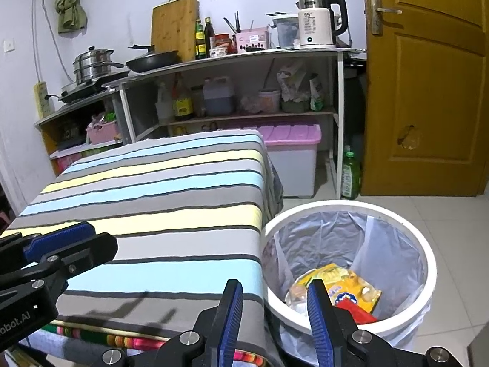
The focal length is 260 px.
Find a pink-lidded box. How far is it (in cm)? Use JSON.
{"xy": [294, 137], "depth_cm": 113.9}
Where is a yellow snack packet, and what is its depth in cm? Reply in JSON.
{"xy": [353, 284], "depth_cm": 42.3}
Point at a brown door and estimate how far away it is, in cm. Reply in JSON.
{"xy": [432, 77], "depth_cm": 89.0}
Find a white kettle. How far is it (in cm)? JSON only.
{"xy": [317, 26], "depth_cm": 77.6}
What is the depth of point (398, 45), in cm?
82.9
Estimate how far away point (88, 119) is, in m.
1.187
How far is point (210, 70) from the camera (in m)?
1.256
